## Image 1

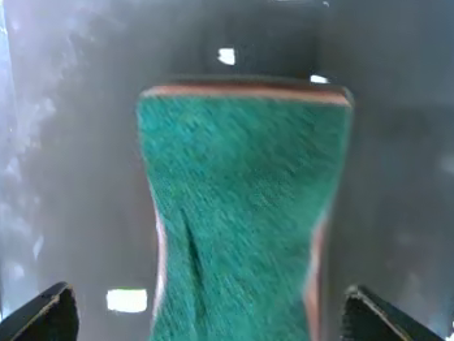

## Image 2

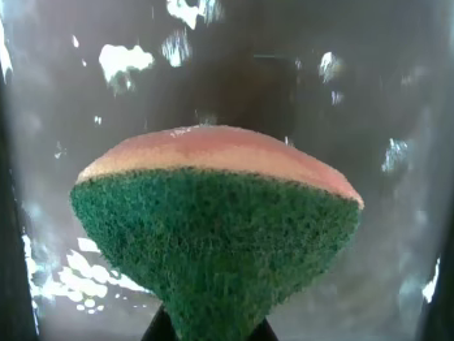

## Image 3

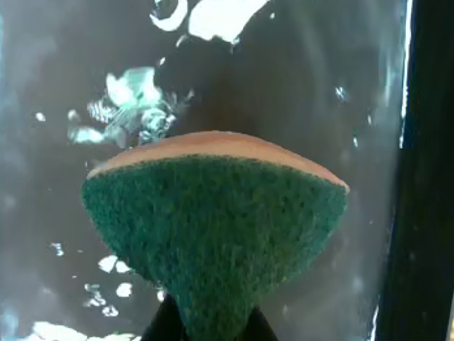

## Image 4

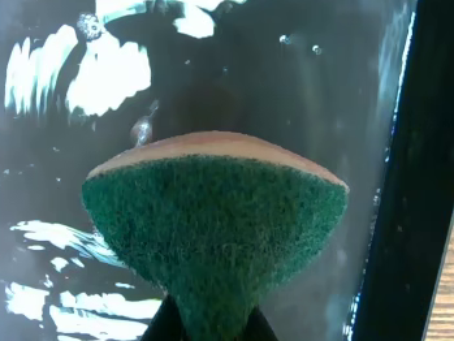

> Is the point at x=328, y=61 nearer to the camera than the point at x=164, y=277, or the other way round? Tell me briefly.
The point at x=164, y=277 is closer to the camera.
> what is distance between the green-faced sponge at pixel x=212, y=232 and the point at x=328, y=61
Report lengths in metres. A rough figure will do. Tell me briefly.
Looks like 0.11 m.
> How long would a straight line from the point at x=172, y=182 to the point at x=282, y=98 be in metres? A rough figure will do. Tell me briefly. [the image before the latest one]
It comes to 0.10 m.
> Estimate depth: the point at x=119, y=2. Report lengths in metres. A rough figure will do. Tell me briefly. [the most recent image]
Estimated at 0.15 m.
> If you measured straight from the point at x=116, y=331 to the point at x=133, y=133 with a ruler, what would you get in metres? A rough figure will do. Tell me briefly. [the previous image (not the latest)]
It's about 0.09 m.
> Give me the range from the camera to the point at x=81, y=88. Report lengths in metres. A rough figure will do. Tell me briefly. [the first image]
Approximately 0.14 m.
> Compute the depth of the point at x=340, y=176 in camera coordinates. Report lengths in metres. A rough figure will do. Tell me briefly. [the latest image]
About 0.18 m.
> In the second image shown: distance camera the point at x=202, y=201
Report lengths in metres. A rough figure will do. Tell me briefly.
It's 0.07 m away.
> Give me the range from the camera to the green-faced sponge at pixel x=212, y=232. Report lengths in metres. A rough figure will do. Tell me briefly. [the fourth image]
0.08 m, roughly.
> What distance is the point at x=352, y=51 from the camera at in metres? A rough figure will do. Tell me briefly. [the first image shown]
Somewhere near 0.13 m.
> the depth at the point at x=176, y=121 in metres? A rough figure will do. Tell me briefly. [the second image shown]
The camera is 0.16 m from the point at x=176, y=121.
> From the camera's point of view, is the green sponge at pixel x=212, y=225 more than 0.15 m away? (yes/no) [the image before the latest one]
No
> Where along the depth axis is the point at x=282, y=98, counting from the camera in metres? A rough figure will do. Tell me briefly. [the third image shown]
It's about 0.17 m away.
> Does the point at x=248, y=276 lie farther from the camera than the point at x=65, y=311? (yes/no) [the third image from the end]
No
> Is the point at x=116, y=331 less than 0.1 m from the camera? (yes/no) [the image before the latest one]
No
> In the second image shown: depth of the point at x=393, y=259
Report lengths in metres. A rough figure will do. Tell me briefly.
0.18 m from the camera.
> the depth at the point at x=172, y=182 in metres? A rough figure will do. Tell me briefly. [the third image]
It's about 0.08 m away.
